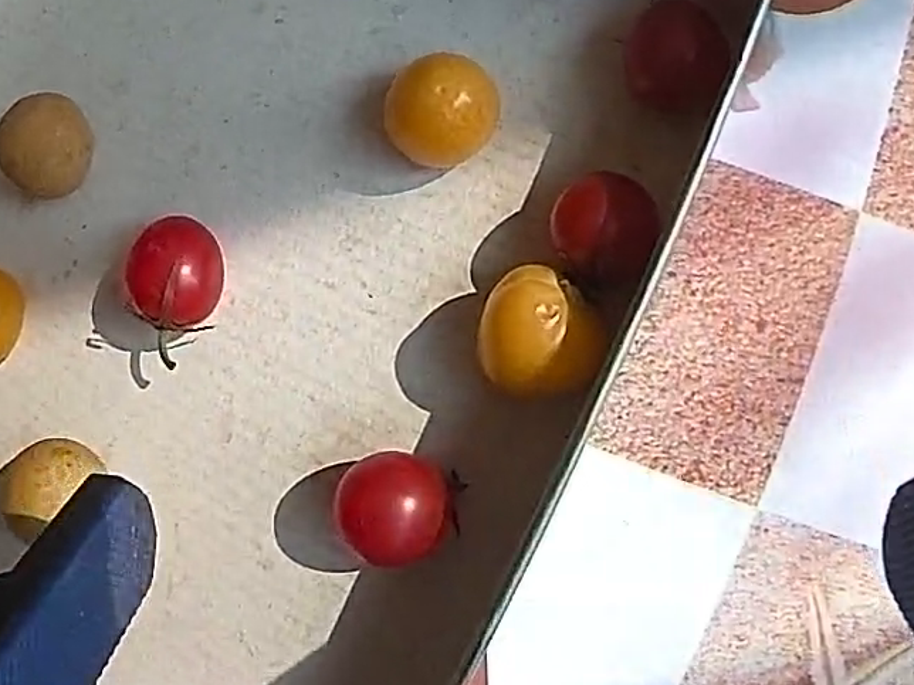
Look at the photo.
From the small red tomato at 392,498, is the yellow-orange tomato at 541,339 down or up in the frame? up
Measured against the yellow-orange tomato at 541,339, does the small red tomato at 392,498 sit left or right in the frame? left
If the stemmed red tomato at 171,274 stays put, which way does the yellow-orange tomato at 541,339 go to reach it, right or left? left
Is the measured width of the small red tomato at 392,498 below 10 mm? no
